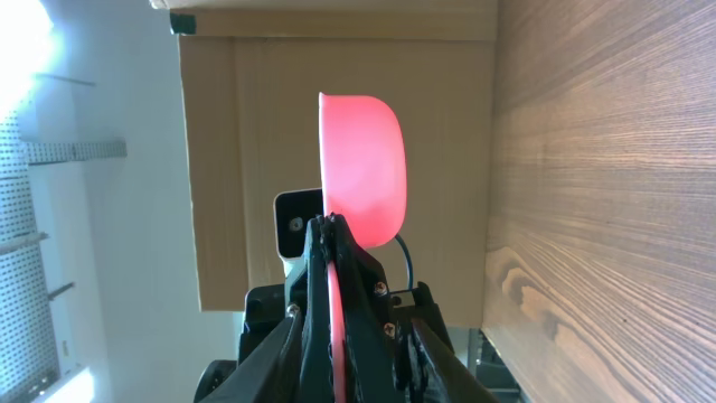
* **tool tip to the pink scoop located at x=374, y=185 along axis:** 2.3 in.
* **side shift to align with the pink scoop located at x=374, y=185:** Right: 0.3 in.
